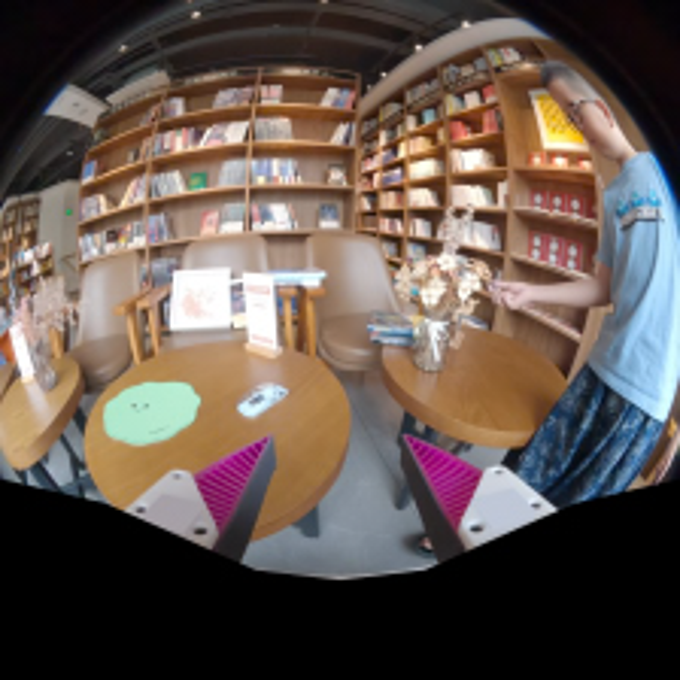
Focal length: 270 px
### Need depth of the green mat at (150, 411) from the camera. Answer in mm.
426 mm or so.

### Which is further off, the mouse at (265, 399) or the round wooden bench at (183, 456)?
It's the mouse.

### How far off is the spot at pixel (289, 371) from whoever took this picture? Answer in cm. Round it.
62 cm.

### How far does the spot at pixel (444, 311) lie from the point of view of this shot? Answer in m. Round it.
It's 0.56 m away.

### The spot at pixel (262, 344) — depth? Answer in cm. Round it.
Looks like 70 cm.

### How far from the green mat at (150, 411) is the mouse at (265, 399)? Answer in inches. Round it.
Best guess: 10 in.

